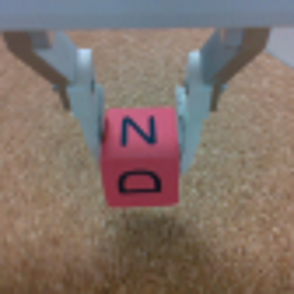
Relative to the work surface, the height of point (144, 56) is 0 millimetres.
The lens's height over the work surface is 194 millimetres.
